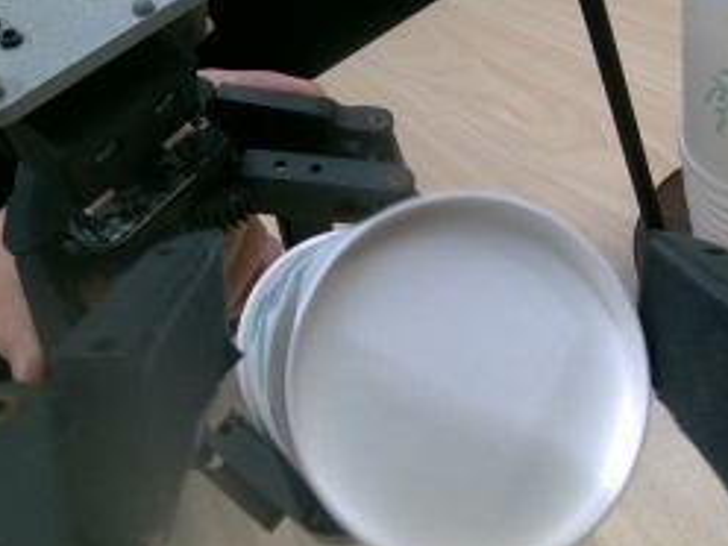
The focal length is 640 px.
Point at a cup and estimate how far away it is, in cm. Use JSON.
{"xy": [447, 388], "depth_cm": 9.1}
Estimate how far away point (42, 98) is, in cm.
13.6
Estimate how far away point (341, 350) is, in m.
0.089
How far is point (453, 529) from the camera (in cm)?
8.6
